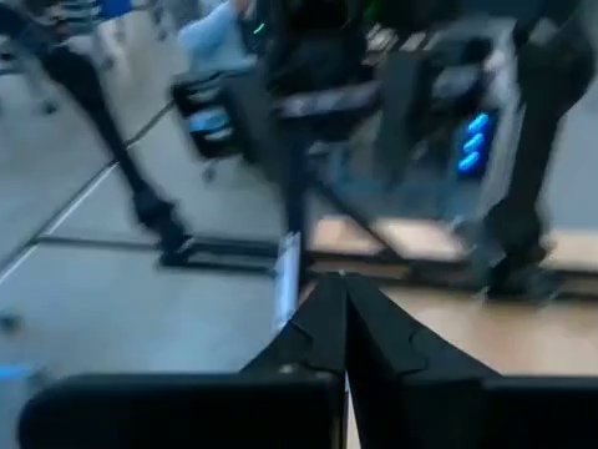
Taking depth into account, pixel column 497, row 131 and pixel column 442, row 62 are 233 cm apart.
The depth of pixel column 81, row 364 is 161 cm.
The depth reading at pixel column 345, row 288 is 9 cm.
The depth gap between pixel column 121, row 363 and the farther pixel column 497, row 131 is 66 cm.
